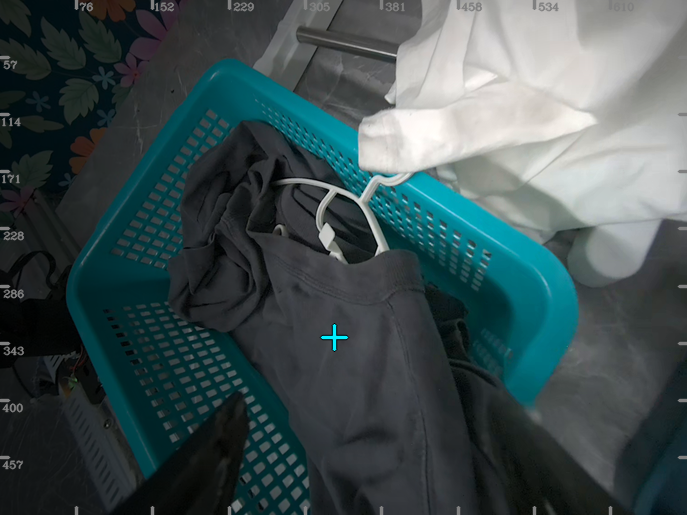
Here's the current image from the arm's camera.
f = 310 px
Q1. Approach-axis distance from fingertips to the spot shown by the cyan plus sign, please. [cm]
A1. about 8 centimeters

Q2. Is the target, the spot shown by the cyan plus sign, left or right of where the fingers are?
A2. left

